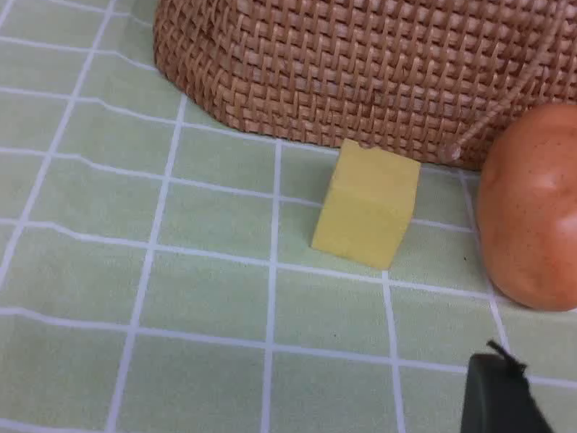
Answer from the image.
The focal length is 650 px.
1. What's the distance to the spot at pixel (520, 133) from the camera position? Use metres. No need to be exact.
I'd estimate 0.27 m.
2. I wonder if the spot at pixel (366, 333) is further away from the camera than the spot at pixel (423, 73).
No.
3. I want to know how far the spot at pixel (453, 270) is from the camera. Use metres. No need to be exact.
Roughly 0.28 m.
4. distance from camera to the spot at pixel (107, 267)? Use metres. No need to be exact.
0.24 m from the camera.
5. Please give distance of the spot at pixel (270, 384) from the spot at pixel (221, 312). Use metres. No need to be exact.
Around 0.03 m, point to point.
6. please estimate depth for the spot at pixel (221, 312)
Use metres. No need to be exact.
0.24 m from the camera.
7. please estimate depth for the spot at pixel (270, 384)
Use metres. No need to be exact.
The spot at pixel (270, 384) sits about 0.22 m away.
